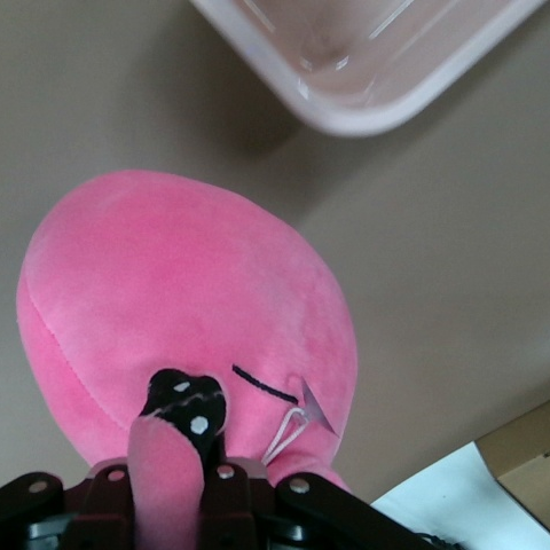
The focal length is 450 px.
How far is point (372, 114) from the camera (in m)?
0.275
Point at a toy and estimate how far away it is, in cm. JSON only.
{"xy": [186, 329], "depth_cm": 19.2}
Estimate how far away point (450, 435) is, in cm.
56.6
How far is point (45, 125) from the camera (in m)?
0.426
